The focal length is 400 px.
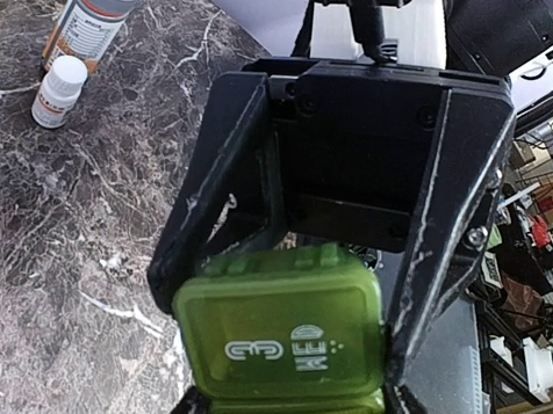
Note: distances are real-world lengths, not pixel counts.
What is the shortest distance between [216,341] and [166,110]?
362mm

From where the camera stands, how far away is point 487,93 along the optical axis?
0.348ft

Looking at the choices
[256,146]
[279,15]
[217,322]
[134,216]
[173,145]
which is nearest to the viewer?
[217,322]

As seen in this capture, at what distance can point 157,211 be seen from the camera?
0.337 meters

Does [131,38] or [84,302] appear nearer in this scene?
[84,302]

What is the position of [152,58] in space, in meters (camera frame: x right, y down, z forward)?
(-0.141, -0.167, 0.415)

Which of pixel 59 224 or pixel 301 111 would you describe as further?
pixel 59 224

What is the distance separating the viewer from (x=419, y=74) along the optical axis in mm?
127

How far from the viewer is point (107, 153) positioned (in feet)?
1.066

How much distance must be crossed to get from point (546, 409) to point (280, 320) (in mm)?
2175

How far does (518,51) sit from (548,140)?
2.339 ft

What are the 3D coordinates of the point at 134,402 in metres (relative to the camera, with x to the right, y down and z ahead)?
(-0.101, 0.139, 0.248)

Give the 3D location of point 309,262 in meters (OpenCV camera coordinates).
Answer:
(0.007, 0.011, 0.079)

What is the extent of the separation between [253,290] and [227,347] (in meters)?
0.014

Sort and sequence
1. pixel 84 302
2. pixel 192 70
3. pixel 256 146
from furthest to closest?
pixel 192 70 > pixel 84 302 > pixel 256 146

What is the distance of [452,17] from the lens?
0.538 feet

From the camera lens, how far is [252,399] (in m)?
0.078

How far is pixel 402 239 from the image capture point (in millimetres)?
144

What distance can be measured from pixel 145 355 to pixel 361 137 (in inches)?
9.05

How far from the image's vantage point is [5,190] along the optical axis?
244 millimetres

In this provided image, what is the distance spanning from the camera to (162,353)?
282 mm

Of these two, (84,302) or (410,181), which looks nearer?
(410,181)

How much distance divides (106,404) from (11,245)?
0.126 meters
